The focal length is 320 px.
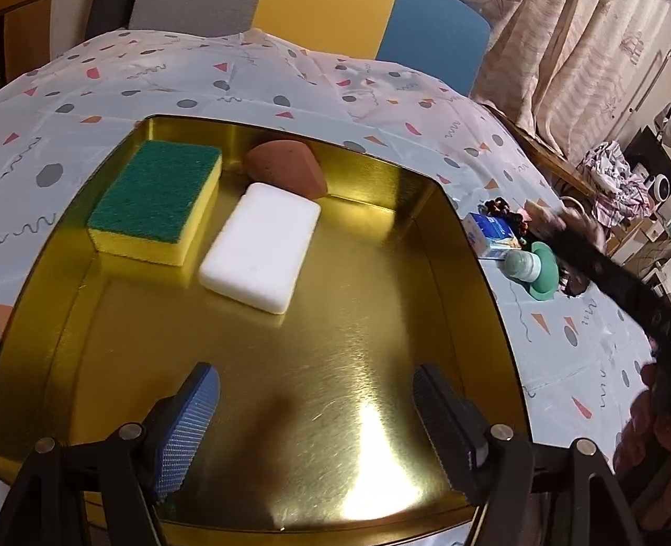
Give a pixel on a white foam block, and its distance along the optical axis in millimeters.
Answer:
[260,246], 200 millimeters

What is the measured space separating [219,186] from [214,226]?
0.049 m

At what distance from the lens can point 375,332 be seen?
0.728 feet

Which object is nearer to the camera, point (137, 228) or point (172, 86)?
point (137, 228)

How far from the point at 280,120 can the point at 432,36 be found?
786 mm

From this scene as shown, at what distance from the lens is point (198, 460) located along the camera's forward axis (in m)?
0.132

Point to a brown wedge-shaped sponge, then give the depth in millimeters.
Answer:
(286, 167), 240 millimeters

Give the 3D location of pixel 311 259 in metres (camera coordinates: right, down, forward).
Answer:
(-0.018, -0.010, 0.243)

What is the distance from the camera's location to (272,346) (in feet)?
0.617

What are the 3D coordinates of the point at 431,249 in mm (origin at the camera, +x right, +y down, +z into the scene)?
(89, -21, 290)

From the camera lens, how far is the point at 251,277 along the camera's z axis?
7.33 inches

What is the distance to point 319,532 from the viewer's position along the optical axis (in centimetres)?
12.8

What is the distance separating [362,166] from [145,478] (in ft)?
0.918

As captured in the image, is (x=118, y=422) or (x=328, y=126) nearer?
(x=118, y=422)

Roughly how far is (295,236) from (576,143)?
5.749 ft

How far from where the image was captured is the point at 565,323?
0.348m

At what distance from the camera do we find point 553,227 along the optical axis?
1.201 feet

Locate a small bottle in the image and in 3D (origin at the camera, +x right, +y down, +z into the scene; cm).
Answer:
(522, 262), at (22.2, -1.4, 33.7)

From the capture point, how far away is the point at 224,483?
0.130 meters

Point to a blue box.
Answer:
[490,233]

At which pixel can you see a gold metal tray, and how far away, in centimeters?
(428,248), 29.5 centimeters

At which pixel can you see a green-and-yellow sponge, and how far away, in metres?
[156, 204], 0.183 metres

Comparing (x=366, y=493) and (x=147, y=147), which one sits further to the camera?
(x=147, y=147)
